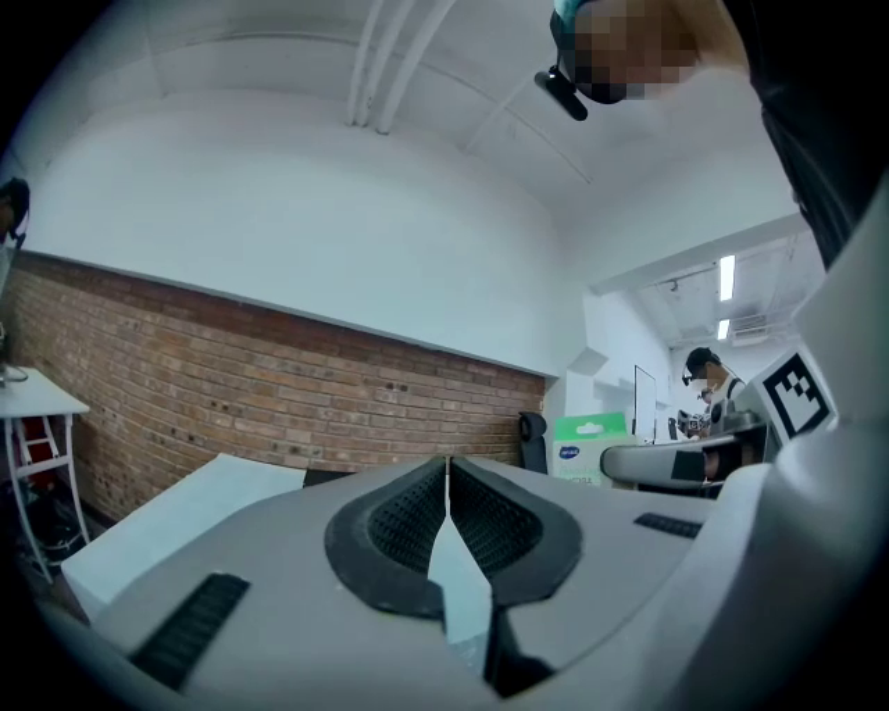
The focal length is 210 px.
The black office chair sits 1061mm from the camera.
